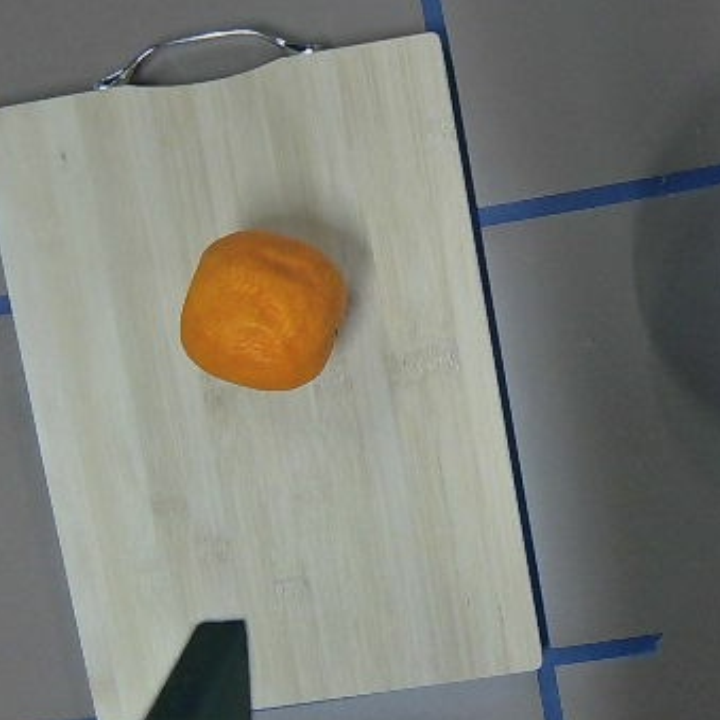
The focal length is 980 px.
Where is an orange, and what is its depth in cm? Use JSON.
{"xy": [262, 306], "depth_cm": 44.3}
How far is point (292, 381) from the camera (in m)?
0.460
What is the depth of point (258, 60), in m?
0.500
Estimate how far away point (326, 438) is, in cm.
51.4
